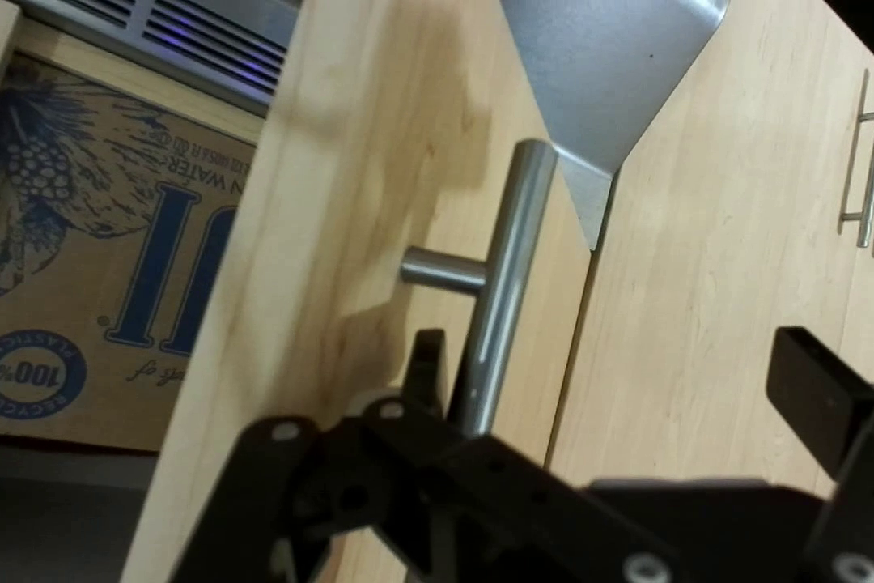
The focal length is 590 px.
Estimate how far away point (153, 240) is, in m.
0.317
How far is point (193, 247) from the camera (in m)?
0.329
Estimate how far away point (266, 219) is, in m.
0.132
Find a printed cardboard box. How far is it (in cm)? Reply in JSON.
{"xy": [142, 235], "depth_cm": 31.4}
